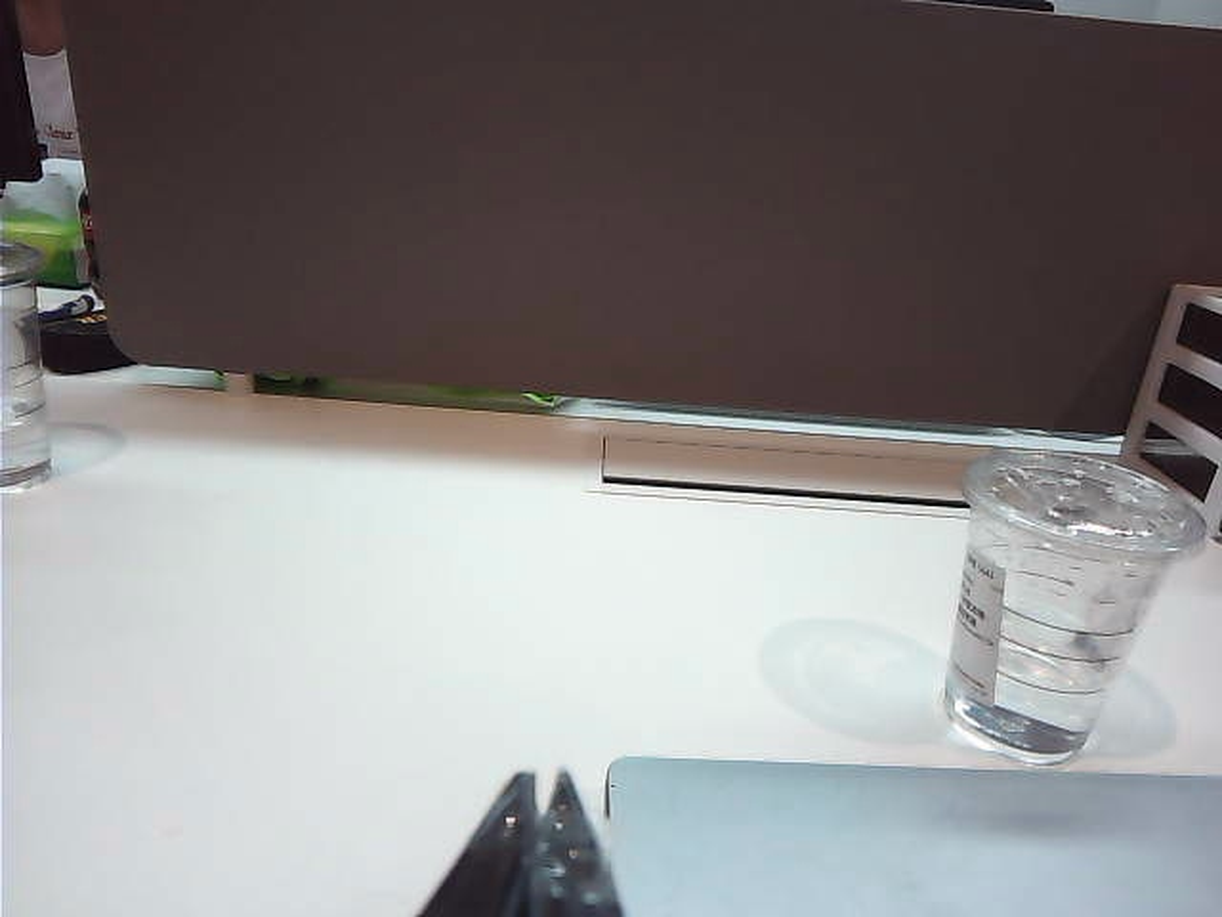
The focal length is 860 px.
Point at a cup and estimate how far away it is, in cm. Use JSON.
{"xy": [1075, 535], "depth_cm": 34.0}
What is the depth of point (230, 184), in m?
0.68
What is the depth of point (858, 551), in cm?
57.2
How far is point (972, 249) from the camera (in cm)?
69.8
